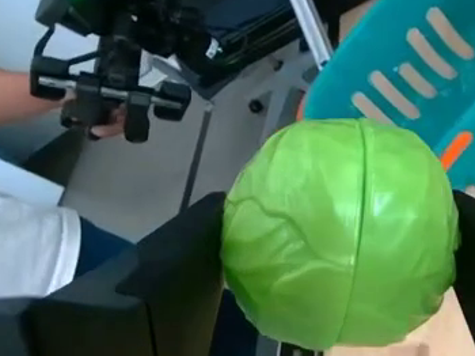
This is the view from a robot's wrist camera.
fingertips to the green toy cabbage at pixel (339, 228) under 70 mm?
Yes.
